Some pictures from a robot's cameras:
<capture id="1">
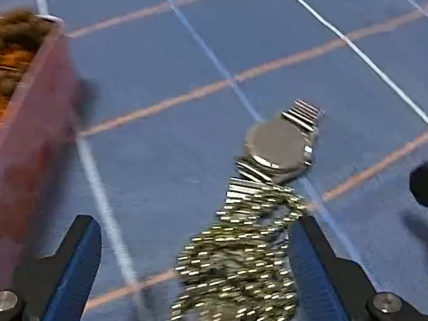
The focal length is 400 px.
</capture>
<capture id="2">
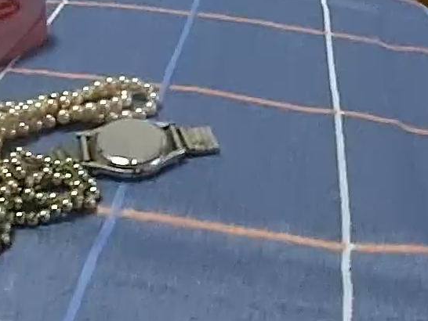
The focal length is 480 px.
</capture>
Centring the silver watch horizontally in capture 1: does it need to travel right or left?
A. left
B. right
A
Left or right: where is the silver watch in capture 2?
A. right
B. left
B
